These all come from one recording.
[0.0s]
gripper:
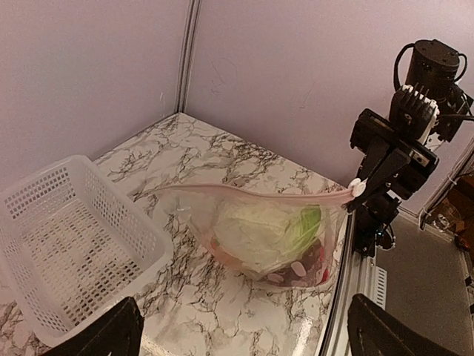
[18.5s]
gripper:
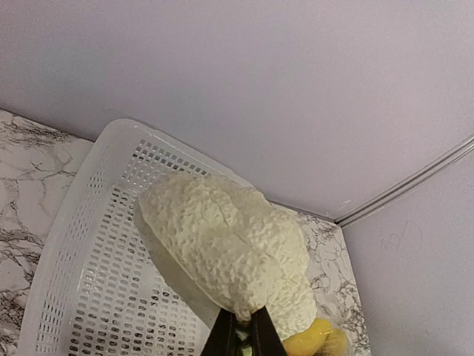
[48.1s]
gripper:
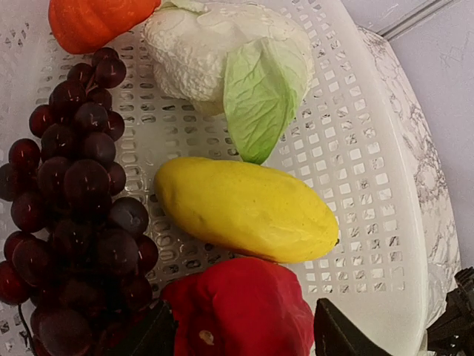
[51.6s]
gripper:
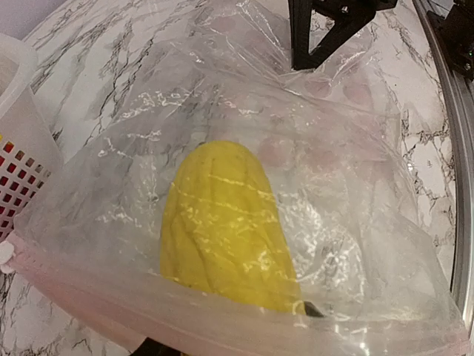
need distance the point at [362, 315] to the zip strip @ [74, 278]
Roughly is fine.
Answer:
21 cm
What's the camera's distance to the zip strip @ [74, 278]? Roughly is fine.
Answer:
15 cm
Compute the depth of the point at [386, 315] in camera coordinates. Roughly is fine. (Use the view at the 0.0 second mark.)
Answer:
7 cm
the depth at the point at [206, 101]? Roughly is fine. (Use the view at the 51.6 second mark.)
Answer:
21 cm
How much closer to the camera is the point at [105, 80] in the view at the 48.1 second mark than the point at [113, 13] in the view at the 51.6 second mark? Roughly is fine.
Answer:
17 cm
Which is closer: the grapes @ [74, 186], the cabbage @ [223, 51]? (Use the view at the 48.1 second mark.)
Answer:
the grapes
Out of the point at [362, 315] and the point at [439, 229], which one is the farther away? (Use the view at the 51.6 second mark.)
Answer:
the point at [439, 229]
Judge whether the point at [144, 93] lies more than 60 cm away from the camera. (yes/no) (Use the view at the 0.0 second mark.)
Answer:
yes
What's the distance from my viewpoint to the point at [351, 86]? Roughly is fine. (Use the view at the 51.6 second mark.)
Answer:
22 cm
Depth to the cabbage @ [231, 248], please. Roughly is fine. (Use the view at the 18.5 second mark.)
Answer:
9 cm
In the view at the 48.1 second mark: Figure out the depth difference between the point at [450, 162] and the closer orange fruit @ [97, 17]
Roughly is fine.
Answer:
40 cm
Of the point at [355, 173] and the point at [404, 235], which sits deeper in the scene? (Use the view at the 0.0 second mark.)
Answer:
the point at [355, 173]
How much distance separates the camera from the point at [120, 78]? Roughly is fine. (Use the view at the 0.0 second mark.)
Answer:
61 cm
